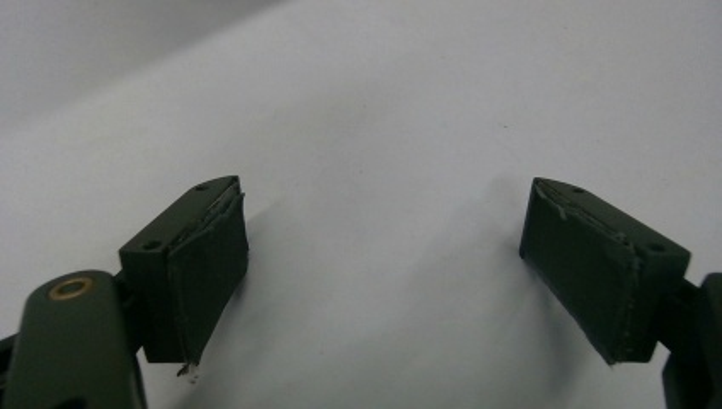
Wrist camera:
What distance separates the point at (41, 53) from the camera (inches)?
5.3 in
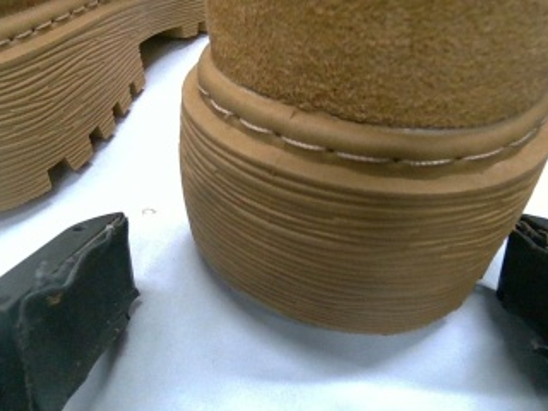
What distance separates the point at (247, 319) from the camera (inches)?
3.6 in
